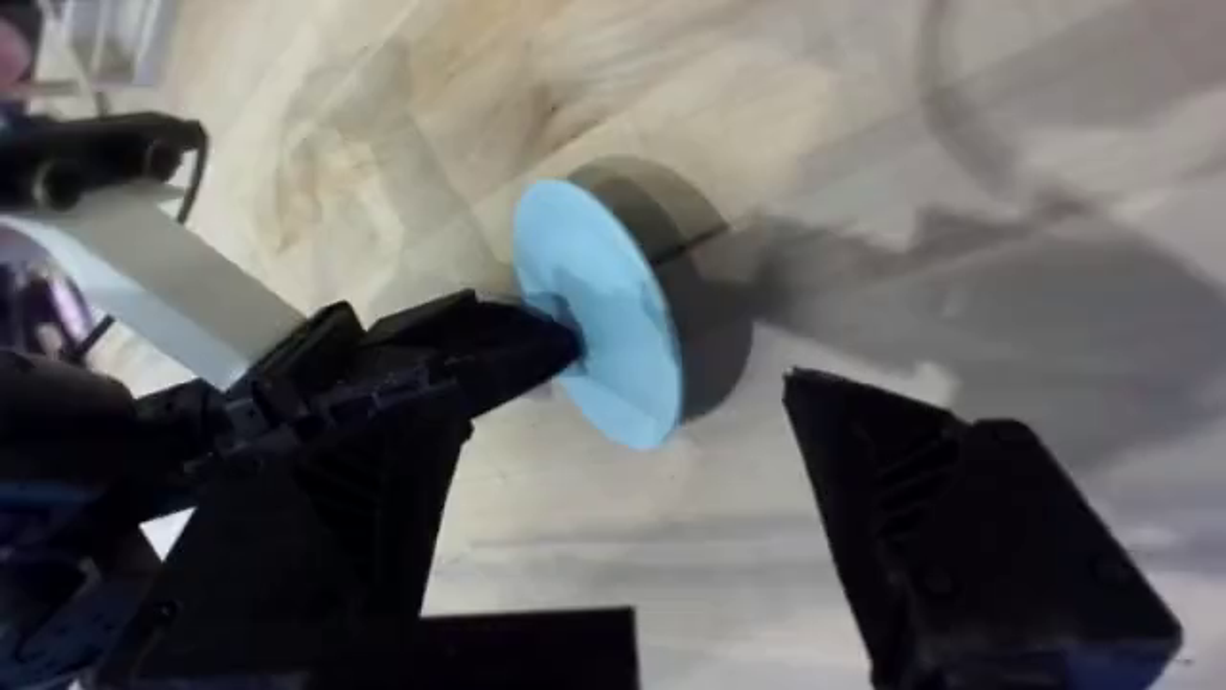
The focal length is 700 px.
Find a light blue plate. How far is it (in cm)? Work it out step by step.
Pixel: (585, 275)
Edges: (542, 180), (658, 443)
Span in the image = sqrt((658 - 542)**2 + (443 - 180)**2) = 287 px
Real span ~ 11.3 cm
Depth = focal length * real span / span in the image = 700 * 11.3 / 287 = 27.6 cm
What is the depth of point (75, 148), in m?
0.283
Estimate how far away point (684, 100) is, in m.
0.250
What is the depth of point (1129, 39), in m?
0.168
